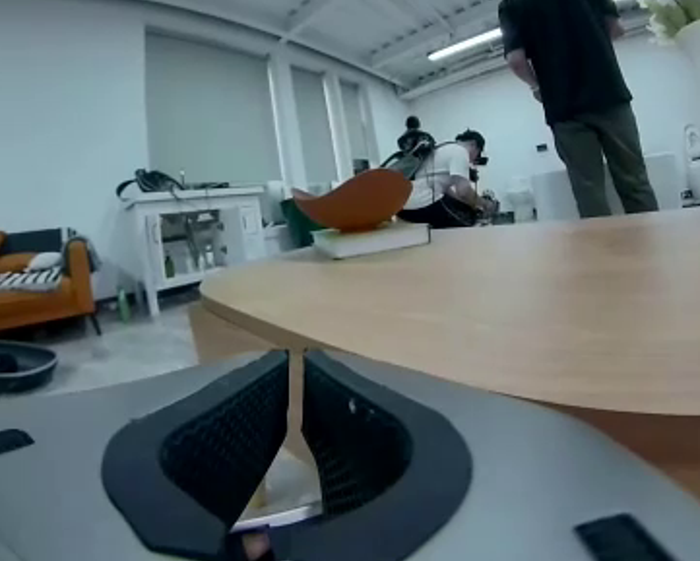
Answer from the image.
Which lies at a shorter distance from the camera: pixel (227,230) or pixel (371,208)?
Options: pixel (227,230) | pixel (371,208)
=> pixel (371,208)
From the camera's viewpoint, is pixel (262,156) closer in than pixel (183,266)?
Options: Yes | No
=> No
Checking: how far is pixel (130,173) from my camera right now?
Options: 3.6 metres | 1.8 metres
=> 1.8 metres
